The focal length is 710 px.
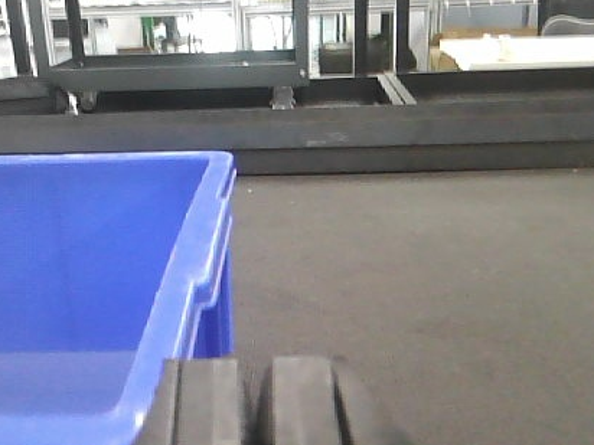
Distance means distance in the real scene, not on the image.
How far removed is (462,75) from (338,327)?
148.8 cm

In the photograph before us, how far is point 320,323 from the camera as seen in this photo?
0.648 metres

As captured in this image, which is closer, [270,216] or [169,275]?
[169,275]

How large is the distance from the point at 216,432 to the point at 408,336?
0.549 meters

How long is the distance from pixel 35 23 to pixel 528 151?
3.853 ft

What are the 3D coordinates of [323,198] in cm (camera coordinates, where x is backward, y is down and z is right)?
(-96.5, -3.3, 3.6)

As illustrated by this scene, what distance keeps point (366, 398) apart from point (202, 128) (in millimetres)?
976

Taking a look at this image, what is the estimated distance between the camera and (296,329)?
2.091 ft

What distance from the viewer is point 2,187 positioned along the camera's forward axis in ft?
1.753

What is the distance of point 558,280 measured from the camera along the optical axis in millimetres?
726

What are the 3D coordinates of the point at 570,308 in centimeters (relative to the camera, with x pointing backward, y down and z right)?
(-66.9, 7.8, 24.5)

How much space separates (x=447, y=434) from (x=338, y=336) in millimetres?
148

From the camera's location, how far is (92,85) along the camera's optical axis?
1.705 meters

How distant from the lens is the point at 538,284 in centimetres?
71.7

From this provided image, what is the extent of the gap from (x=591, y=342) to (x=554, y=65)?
1621 mm

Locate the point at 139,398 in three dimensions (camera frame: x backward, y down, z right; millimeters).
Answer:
(-243, 60, -54)

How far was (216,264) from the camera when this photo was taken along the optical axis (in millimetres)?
361

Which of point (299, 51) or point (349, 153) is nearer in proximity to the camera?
point (349, 153)

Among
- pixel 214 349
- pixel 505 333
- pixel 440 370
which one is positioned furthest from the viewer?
pixel 505 333

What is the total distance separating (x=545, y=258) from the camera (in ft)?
2.540

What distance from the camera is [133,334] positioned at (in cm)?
57.7

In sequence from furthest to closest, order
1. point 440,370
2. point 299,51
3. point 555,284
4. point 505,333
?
point 299,51, point 555,284, point 505,333, point 440,370

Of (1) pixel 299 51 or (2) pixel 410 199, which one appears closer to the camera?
(2) pixel 410 199
